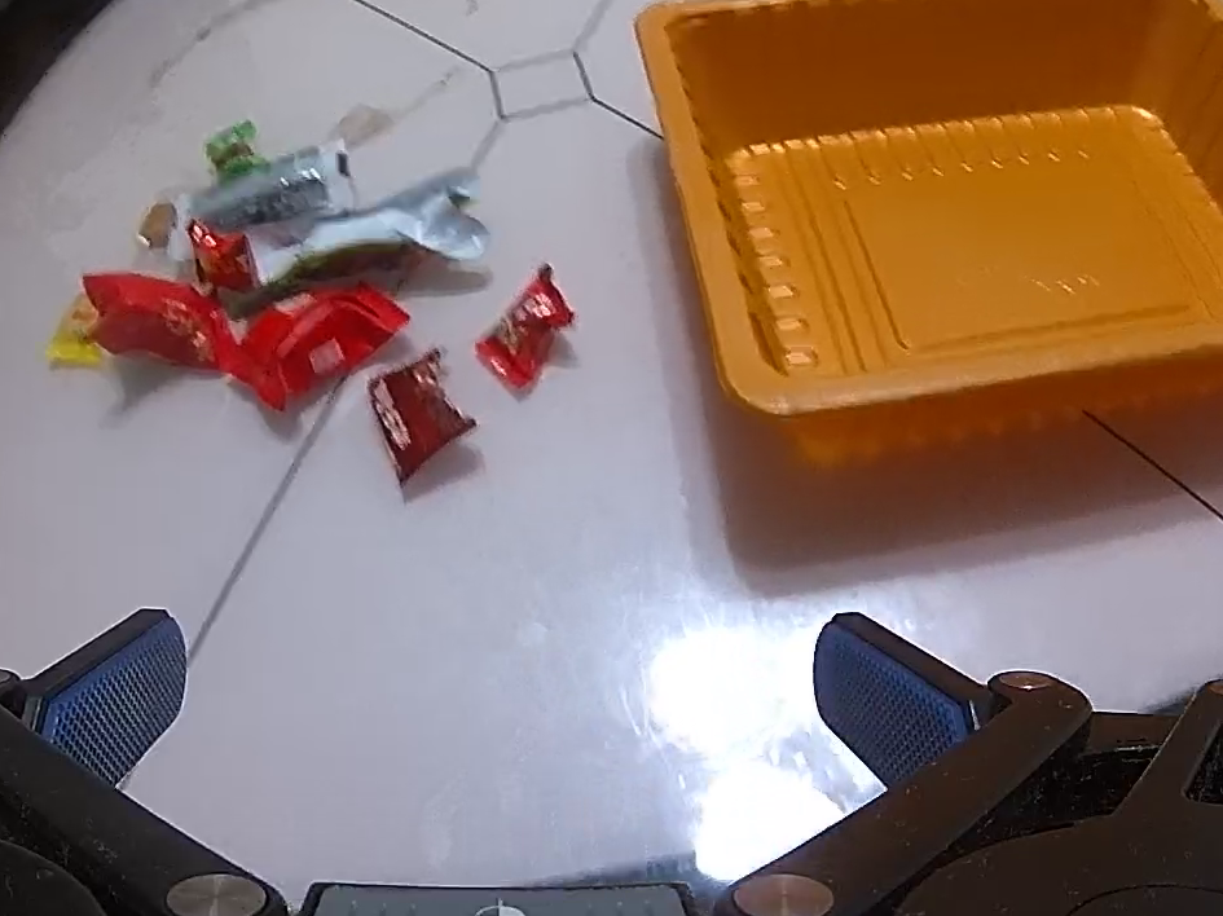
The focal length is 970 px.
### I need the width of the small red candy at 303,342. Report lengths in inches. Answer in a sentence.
The estimated width of the small red candy at 303,342 is 1.3 inches.

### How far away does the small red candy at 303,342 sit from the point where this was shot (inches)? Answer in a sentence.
From the viewpoint of this photo, the small red candy at 303,342 is 14.2 inches away.

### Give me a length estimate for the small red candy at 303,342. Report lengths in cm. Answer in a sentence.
Physically, the small red candy at 303,342 is about 6.7 centimeters in length.

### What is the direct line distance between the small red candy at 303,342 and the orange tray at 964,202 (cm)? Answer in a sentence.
Taking depth into account, the small red candy at 303,342 and the orange tray at 964,202 are 27.4 centimeters apart.

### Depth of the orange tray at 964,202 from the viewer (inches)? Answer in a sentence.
The estimated depth of the orange tray at 964,202 from the camera is 14.4 inches.

